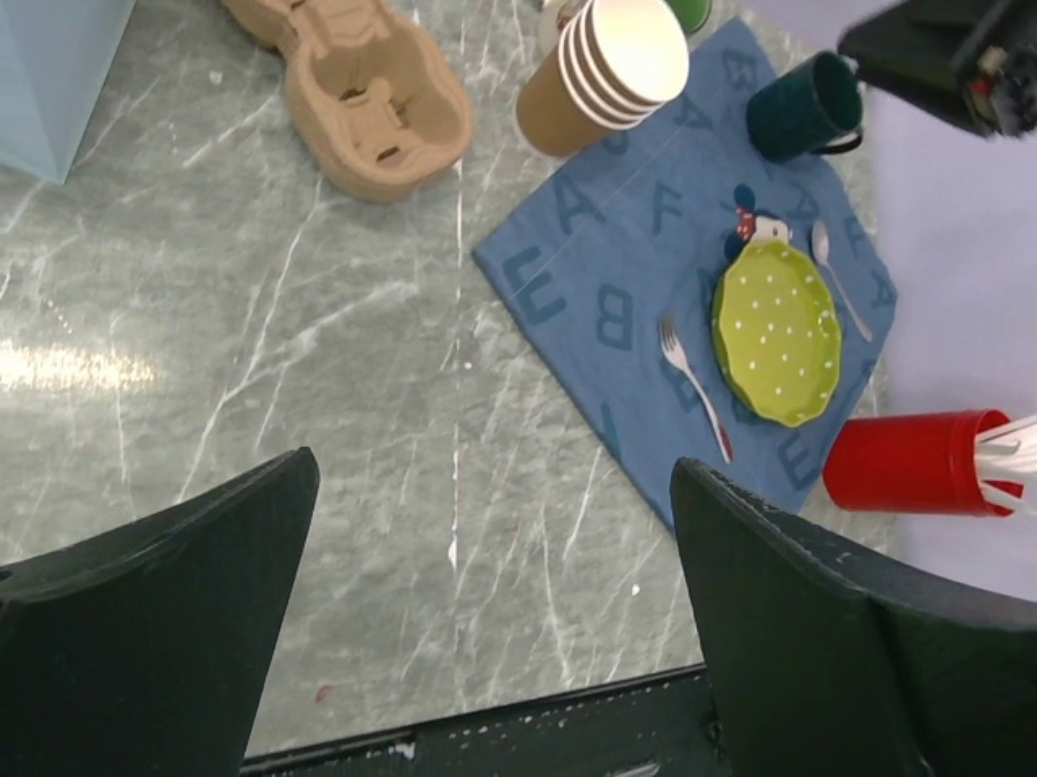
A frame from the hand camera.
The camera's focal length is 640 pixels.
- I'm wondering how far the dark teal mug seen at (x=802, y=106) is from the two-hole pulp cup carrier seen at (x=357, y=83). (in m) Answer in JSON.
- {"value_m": 0.459}
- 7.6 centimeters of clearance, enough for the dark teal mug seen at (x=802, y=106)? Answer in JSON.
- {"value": false}
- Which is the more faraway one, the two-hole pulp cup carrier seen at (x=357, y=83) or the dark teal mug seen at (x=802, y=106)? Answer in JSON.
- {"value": "dark teal mug"}
